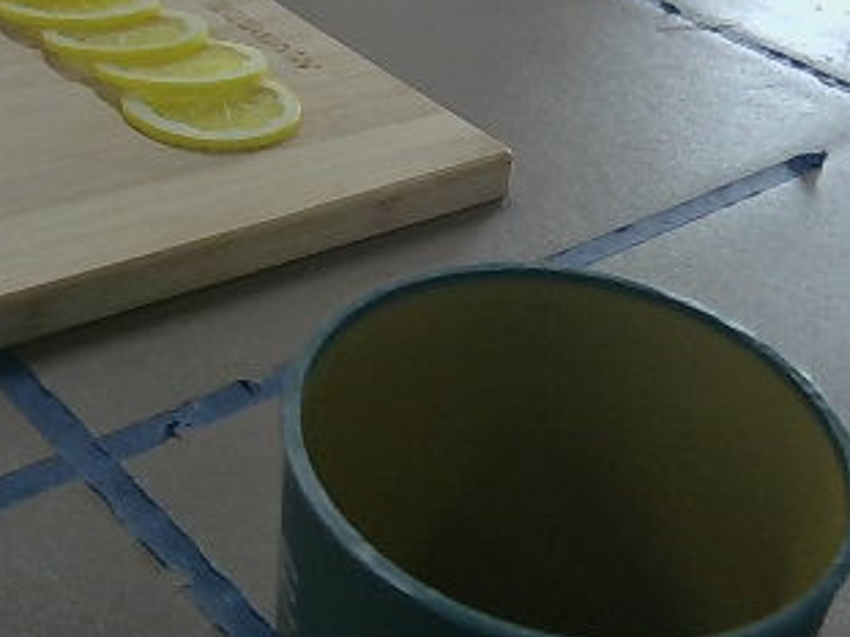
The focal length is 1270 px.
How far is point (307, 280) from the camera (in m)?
0.376
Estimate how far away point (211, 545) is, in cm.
28.0
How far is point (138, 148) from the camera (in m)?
0.397
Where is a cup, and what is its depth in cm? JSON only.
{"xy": [578, 507], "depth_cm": 22.6}
